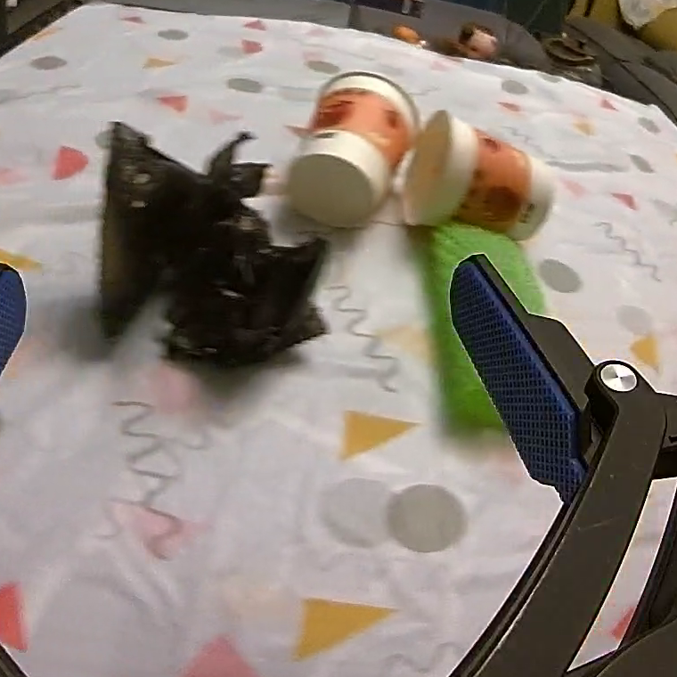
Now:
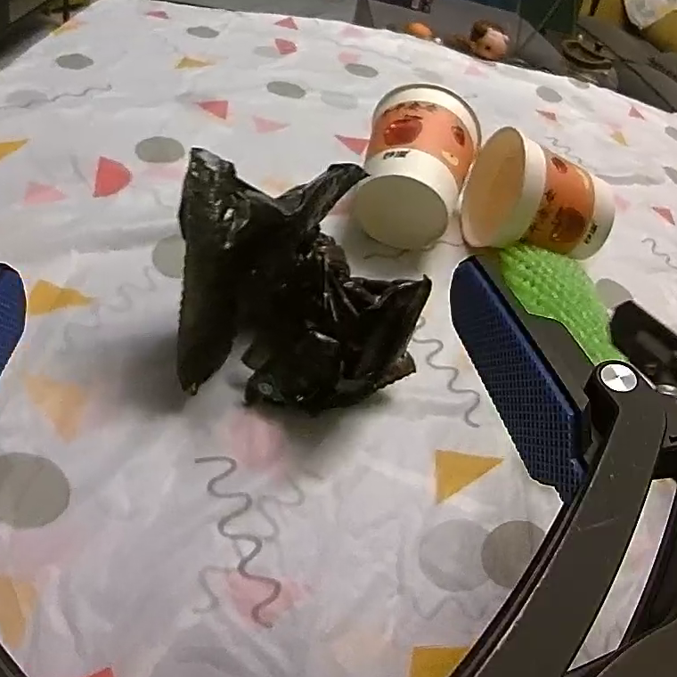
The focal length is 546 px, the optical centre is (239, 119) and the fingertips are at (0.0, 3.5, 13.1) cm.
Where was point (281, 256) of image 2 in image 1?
[197, 222]
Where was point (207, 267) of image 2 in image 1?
[122, 224]
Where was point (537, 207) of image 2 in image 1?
[466, 186]
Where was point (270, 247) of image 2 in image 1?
[186, 212]
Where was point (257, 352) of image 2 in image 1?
[176, 309]
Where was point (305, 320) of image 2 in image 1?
[216, 279]
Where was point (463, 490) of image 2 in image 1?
[372, 450]
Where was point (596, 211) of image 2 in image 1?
[532, 190]
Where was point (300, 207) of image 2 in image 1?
[209, 174]
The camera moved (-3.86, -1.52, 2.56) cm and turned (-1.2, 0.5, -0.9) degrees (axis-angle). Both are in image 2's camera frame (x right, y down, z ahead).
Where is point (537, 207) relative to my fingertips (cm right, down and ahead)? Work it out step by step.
Same point in image 1: (466, 186)
Lens distortion: too large to triangulate
Estimated depth ≈ 26.2 cm
Right of the camera ≈ 16.2 cm
Down from the camera ≈ 4.8 cm
Offset = (right, down, depth) − fingertips = (16.2, 4.8, 26.2) − (0.0, 3.5, 13.1) = (16.2, 1.3, 13.1) cm
Would the fingertips close on that exact spot? no
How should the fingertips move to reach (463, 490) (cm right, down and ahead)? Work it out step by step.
Same point in image 1: (372, 450)
Lens distortion: too large to triangulate
Estimated depth ≈ 16.4 cm
Right of the camera ≈ 8.8 cm
Down from the camera ≈ 14.6 cm
Offset = (right, down, depth) − fingertips = (8.8, 14.6, 16.4) − (0.0, 3.5, 13.1) = (8.8, 11.1, 3.3) cm
Would the fingertips close on that exact spot? no
